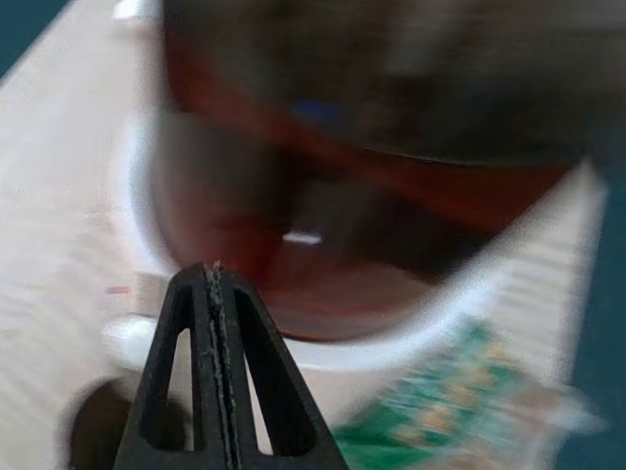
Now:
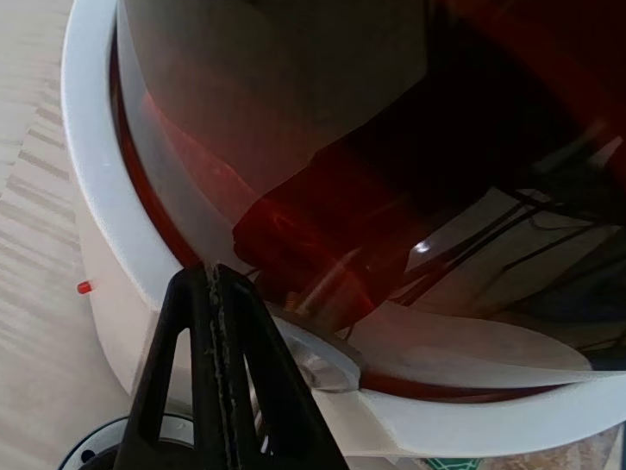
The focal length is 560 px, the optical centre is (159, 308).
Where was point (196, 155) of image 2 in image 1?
[162, 197]
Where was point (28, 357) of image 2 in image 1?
[72, 356]
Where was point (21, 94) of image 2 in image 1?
[100, 179]
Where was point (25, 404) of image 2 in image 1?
[63, 388]
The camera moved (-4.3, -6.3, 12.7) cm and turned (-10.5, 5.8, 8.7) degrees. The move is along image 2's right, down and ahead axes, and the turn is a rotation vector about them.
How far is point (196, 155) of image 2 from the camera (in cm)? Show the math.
Match in image 1: (162, 197)
Lens distortion: small
With the camera's turn undone = (162, 197) rotated by (10.5, -5.8, -8.7) degrees = (78, 90)
Disparity in x = 78 - 196 = -118 px
Pixels from centre = 78 - 159 = -81 px
Depth = (focal length * move right - pixels from centre * move ahead) / disparity = (560 * (-4.3) - (-81) * 12.7) / (-118) = (-2408 - (-1028.7)) / (-118) = -1379.3 / (-118) = 11.7 cm
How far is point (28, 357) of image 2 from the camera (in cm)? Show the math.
Match in image 1: (72, 356)
Lens distortion: small
With the camera's turn undone = (72, 356) rotated by (10.5, -5.8, -8.7) degrees = (14, 271)
Disparity in y = 271 - 357 = -86 px
Pixels from centre = 271 - 308 = -37 px
Depth = (focal length * move down - pixels from centre * move ahead) / disparity = (560 * (-6.3) - (-37) * 12.7) / (-86) = (-3528 - (-469.9)) / (-86) = -3058.1 / (-86) = 35.6 cm
